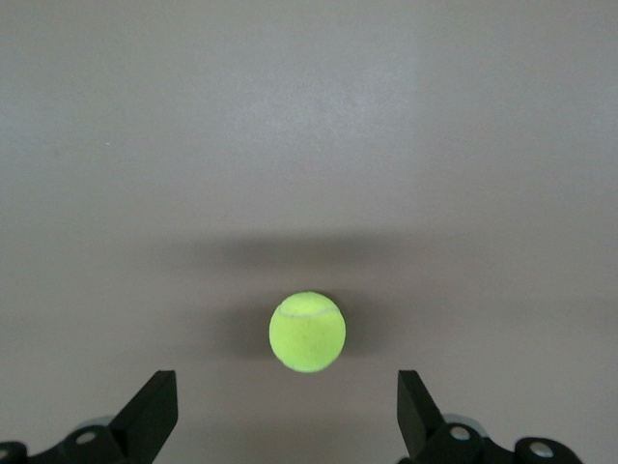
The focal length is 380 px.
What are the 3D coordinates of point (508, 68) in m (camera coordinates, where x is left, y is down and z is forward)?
(-0.133, -0.114, 0.251)

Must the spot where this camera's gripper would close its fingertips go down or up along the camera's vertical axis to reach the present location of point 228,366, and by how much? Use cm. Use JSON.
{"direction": "down", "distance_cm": 4.1}

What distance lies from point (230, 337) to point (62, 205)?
0.514 feet

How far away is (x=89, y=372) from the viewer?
29.6 centimetres

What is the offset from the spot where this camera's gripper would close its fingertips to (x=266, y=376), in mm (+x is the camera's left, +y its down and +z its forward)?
(25, 49, 133)

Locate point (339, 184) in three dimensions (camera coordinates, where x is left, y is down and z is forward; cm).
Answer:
(-1.9, -3.7, 26.6)

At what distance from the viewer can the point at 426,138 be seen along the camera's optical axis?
0.855ft

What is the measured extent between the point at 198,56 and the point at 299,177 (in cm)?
10.6

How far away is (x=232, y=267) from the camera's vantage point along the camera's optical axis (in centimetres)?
27.7

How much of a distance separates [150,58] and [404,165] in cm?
18.9

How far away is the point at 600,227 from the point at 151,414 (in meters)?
0.313

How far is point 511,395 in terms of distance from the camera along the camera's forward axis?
0.985 ft

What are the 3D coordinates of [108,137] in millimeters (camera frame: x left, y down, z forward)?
(142, -69, 260)

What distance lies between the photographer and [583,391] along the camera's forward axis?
299mm

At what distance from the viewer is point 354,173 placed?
26.5 cm

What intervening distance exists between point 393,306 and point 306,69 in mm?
182

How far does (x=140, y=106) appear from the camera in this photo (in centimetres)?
25.7

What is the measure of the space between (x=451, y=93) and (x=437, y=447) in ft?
0.745

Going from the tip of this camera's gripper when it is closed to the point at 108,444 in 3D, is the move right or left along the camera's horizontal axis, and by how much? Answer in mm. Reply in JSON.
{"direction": "left", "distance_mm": 45}

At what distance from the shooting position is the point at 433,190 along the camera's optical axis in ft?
0.878

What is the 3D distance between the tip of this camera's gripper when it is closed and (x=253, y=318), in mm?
126

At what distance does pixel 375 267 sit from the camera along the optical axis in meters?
0.277
